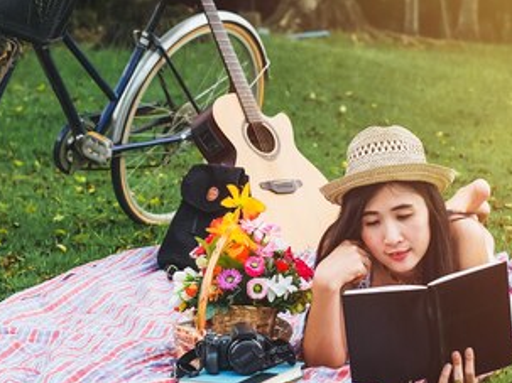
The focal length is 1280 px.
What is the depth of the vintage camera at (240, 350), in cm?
429.3
